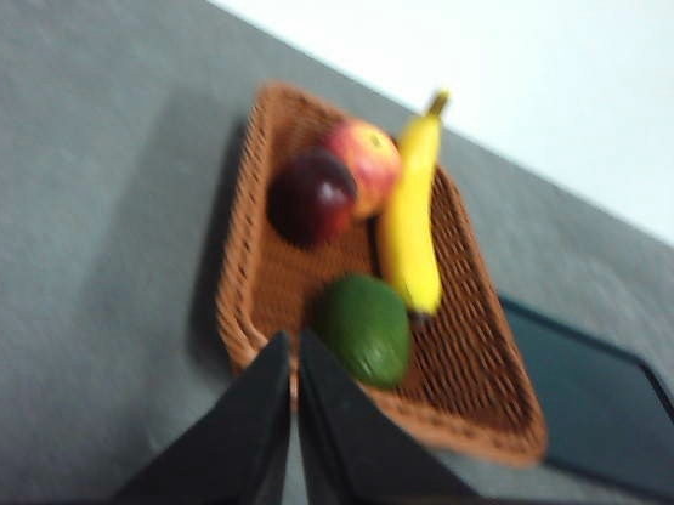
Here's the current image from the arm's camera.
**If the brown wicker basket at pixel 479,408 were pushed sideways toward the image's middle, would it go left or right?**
Left

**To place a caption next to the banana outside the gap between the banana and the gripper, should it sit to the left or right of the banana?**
Right

